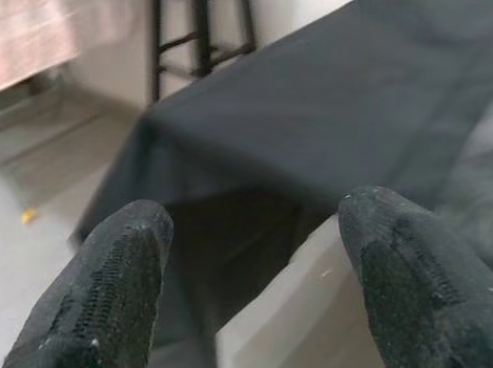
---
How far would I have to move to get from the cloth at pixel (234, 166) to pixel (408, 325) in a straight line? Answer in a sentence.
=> I get 234 mm.
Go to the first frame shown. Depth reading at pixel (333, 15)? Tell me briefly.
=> Somewhere near 516 mm.
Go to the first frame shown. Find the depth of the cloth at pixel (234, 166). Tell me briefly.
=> Approximately 297 mm.
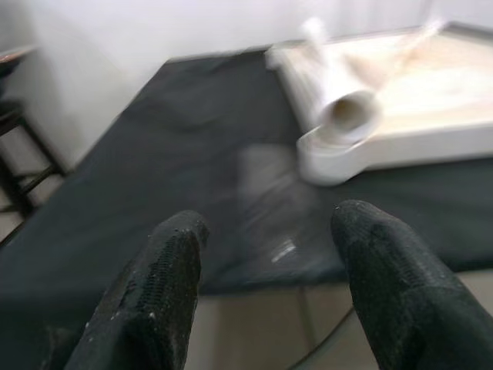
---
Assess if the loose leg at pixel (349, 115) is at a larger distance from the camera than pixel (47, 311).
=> yep
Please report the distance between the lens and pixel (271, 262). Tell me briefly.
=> About 228 mm from the camera.
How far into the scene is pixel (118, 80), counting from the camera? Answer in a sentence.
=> The depth is 904 mm.
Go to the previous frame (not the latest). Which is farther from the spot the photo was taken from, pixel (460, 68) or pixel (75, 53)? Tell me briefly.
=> Pixel (75, 53), by depth.
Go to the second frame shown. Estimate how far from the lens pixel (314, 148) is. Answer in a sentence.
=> It's about 266 mm away.
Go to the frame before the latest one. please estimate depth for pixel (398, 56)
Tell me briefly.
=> 411 mm from the camera.
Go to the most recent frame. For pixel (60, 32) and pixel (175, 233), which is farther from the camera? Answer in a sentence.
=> I think pixel (60, 32).
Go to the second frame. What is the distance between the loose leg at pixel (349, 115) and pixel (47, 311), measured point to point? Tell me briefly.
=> Around 279 mm, point to point.
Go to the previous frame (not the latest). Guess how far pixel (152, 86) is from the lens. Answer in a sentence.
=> It's 1105 mm away.
